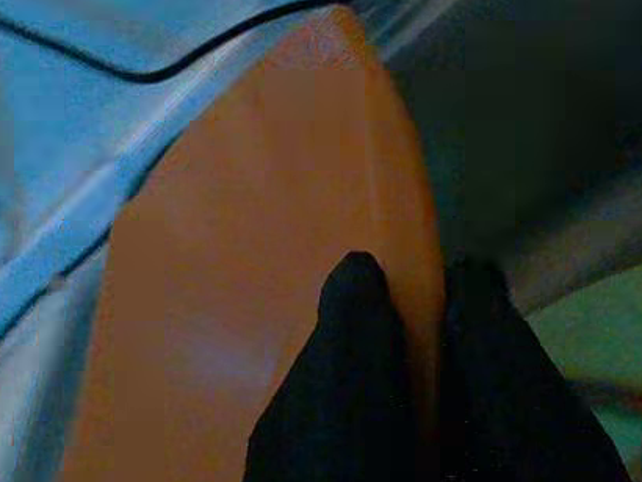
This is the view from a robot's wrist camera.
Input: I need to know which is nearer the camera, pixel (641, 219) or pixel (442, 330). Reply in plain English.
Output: Closer: pixel (442, 330)
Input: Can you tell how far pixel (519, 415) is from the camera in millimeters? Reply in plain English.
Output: Looks like 63mm.
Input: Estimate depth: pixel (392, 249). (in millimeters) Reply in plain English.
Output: Pixel (392, 249) sits about 90mm away.
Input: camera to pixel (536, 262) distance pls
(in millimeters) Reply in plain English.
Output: 360mm from the camera.
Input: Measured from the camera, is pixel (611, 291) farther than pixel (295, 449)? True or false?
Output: true
